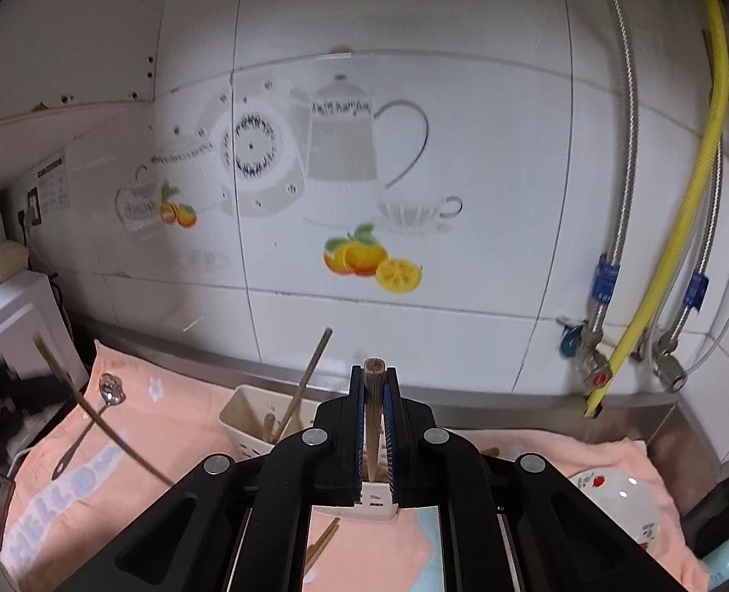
Prompt: Tell me if point (154, 119) is farther away than point (353, 442).
Response: Yep

Prompt: For this image, determine the depth of point (268, 207). [millimeters]
Response: 305 millimeters

Prompt: point (247, 80) further than 130 millimeters from cam
Response: Yep

